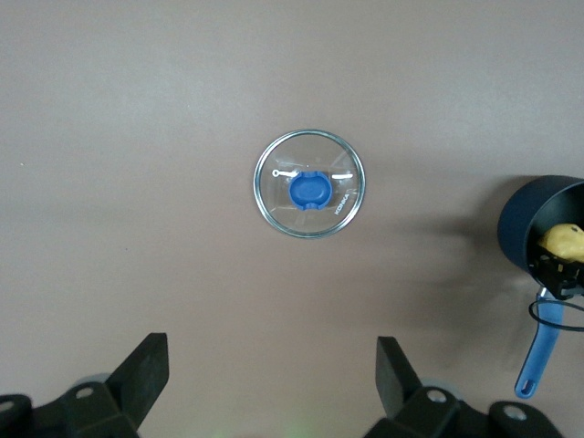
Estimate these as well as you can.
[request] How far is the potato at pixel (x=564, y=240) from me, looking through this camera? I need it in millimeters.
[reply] 474 millimeters
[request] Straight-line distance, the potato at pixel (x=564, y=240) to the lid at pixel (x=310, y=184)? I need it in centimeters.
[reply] 35.2 centimeters
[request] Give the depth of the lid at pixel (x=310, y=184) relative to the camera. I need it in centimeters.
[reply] 50.1 centimeters
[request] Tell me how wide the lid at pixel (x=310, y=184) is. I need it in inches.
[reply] 6.8 inches
